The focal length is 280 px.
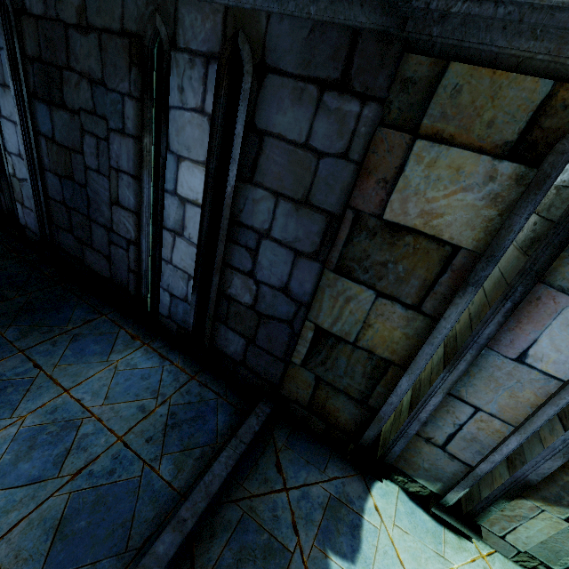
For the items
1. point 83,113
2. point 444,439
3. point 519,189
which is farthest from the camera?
point 83,113

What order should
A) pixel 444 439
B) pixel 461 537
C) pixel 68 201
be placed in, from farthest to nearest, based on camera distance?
pixel 68 201, pixel 461 537, pixel 444 439

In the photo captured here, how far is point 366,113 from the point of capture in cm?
216

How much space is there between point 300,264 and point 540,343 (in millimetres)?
2026

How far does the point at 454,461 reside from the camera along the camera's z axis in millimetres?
2850

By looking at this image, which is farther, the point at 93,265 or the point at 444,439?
the point at 93,265

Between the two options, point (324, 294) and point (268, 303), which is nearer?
point (324, 294)

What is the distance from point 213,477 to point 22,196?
5646 mm

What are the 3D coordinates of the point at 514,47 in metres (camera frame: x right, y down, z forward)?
(1.36, -1.41, 1.69)

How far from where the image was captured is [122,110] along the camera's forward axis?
3.27m

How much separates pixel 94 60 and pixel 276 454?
4907 millimetres

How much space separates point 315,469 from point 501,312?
2518 millimetres

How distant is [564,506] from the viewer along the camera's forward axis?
2.50 metres

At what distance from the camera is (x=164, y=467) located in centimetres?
285

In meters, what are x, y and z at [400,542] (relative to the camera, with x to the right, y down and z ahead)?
(1.15, 2.56, 2.82)

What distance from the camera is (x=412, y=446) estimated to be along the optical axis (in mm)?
3025

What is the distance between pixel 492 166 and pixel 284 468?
3.39 metres

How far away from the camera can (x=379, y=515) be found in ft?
9.78

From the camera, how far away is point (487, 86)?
1827 millimetres

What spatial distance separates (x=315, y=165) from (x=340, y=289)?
1.16 meters

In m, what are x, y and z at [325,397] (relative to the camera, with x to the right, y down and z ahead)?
(0.49, 1.34, 3.35)

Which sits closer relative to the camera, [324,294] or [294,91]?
[294,91]

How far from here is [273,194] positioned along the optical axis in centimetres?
274
